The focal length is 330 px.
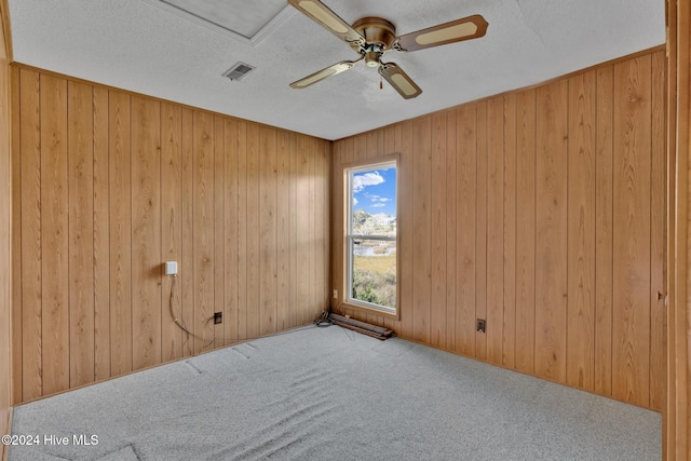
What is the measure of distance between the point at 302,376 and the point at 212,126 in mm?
2560

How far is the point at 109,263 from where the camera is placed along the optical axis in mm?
2760

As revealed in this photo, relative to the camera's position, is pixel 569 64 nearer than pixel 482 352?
Yes

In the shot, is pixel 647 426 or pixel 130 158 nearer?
pixel 647 426

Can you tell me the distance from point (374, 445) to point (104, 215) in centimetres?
269

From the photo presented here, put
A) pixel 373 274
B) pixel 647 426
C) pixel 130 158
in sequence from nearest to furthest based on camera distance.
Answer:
pixel 647 426 → pixel 130 158 → pixel 373 274

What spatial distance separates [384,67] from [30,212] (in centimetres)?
271

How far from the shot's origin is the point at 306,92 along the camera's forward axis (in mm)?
2852

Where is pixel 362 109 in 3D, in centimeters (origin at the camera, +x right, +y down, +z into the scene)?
(17, -120, 327)

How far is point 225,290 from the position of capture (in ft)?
11.4

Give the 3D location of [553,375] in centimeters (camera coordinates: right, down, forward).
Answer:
(167, 116, 264)

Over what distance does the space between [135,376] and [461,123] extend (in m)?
3.69

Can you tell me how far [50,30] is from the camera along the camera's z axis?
1.95m

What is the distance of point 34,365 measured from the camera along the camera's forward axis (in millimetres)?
2418

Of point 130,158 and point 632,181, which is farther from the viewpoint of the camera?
point 130,158

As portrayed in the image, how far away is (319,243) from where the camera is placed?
4.40 meters

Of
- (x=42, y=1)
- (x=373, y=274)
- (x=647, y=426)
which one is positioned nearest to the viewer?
(x=42, y=1)

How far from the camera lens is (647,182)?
88.0 inches

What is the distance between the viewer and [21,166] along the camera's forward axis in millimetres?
2371

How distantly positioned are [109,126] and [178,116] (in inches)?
23.1

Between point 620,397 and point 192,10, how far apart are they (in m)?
3.69

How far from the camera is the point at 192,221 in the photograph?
3.24 metres

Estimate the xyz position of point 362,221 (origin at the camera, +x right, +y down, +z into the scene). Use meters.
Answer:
(0.22, -0.11, 4.29)
